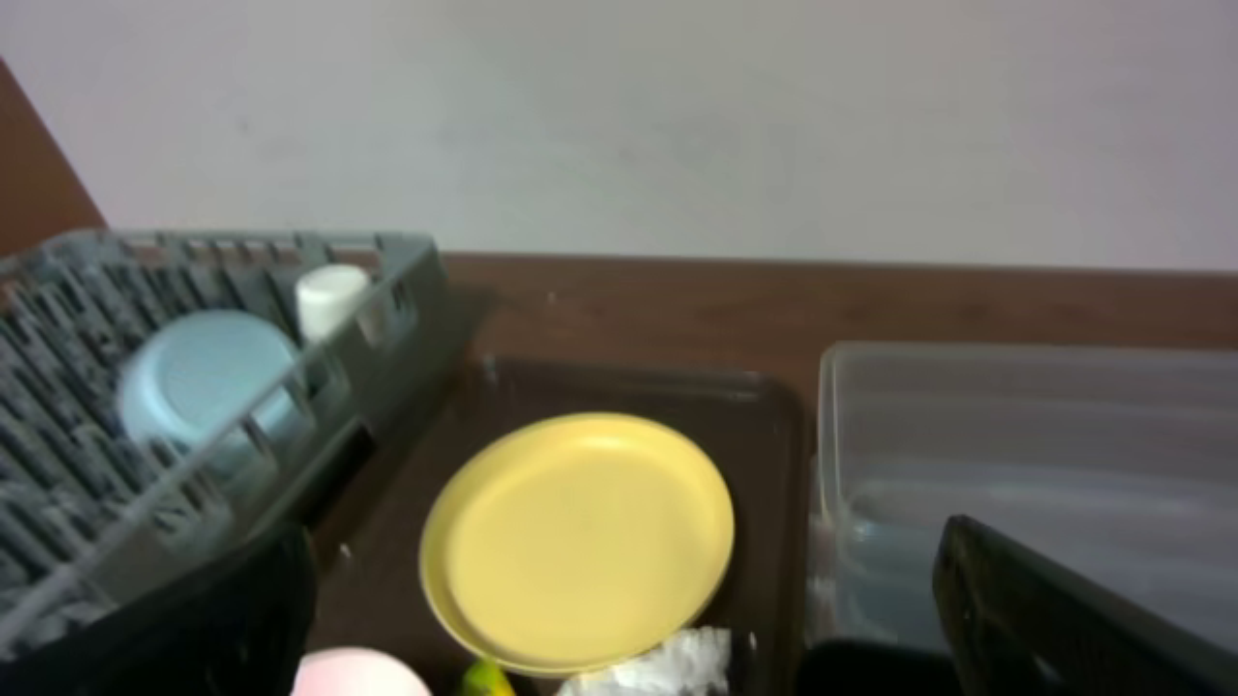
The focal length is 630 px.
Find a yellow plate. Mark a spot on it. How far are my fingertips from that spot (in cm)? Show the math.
Where the fingertips would meet: at (611, 575), depth ≈ 9.5 cm
Yellow plate: at (577, 538), depth ≈ 38.0 cm
Ahead = object depth − fingertip depth = 38.0 − 9.5 = 28.5 cm
Right of the fingertips ≈ -2.2 cm
Down from the fingertips ≈ 8.2 cm
Distance = √(ahead² + right² + down²) = √(28.5² + (-2.2)² + 8.2²) = 29.7 cm
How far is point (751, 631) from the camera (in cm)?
32.2
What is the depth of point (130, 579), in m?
0.312
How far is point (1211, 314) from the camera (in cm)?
48.1
